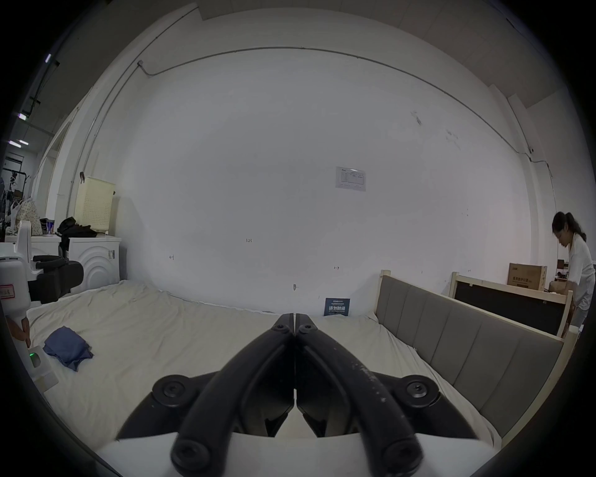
<question>Give me the range from the camera to the spot at <240, 232>. Reply in plain English.</question>
<answer>Roughly 115.8 centimeters.</answer>
<question>Give me the range from the camera to the spot at <249, 125>. Reply in plain English.</question>
<answer>Roughly 116.2 centimeters.</answer>
<question>Give me the range from the camera to the spot at <221, 314>. Reply in plain English.</question>
<answer>Roughly 92.5 centimeters.</answer>
<question>Give me the range from the camera to the spot at <254, 360>. Reply in plain English.</question>
<answer>Roughly 6.0 centimeters.</answer>
<question>Give me the range from the camera to the spot at <226, 286>. Reply in plain English.</question>
<answer>Roughly 114.5 centimeters.</answer>
